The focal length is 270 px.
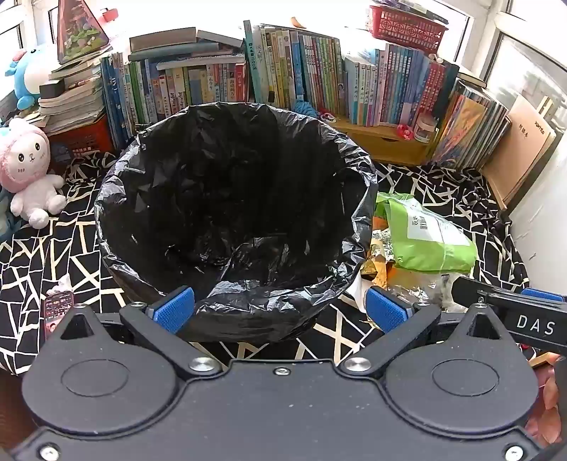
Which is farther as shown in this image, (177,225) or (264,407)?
(177,225)

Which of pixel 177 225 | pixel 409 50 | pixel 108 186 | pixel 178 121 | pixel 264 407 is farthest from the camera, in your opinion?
pixel 409 50

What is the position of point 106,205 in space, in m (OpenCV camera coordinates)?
(-0.159, -0.017, 0.205)

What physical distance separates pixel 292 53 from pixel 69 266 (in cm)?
66.6

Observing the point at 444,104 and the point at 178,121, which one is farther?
the point at 444,104

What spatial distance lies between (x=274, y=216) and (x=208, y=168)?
12.5 centimetres

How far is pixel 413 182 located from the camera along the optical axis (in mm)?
625

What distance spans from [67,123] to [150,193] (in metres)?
0.463

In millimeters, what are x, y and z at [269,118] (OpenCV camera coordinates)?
(-15, -144, 339)

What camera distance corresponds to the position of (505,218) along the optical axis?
0.511 metres

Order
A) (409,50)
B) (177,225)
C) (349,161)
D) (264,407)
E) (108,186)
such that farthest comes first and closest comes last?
(409,50), (177,225), (349,161), (108,186), (264,407)

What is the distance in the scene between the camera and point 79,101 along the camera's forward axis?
43.8 centimetres

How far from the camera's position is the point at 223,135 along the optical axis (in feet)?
1.192

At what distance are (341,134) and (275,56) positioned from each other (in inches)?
15.13

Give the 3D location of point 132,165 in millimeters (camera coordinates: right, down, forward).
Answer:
(-162, -64, 252)

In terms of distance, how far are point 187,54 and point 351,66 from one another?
1.227 feet

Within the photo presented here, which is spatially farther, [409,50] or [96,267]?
[409,50]

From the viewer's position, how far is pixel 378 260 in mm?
417

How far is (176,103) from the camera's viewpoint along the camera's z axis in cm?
56.3

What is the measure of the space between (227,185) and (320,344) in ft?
0.934

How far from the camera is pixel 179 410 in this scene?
1.67 inches

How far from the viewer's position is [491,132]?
54.3 cm

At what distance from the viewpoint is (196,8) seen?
505 mm
